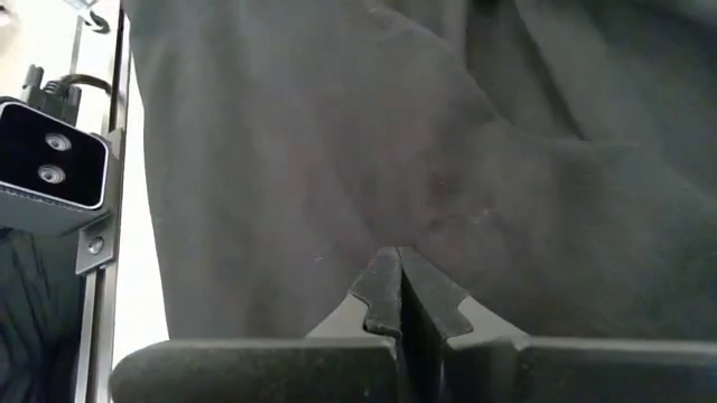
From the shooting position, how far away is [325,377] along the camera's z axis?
1.34 inches

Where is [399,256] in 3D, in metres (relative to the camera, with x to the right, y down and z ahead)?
(0.011, 0.015, 0.098)

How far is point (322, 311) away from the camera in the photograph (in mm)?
133

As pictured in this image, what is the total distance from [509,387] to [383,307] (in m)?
0.03

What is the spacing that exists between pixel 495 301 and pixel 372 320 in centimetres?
7.1

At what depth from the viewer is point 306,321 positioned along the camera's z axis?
0.13 metres

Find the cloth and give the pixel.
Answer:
[431,213]

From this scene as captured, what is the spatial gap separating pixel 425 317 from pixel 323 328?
21mm

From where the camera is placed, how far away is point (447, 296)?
73 millimetres

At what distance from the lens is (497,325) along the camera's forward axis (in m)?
0.06

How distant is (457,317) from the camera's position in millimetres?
65

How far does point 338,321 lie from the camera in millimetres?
63

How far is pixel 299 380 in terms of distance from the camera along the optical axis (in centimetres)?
3.4

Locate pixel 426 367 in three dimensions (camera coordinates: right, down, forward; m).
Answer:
(0.014, 0.033, 0.073)
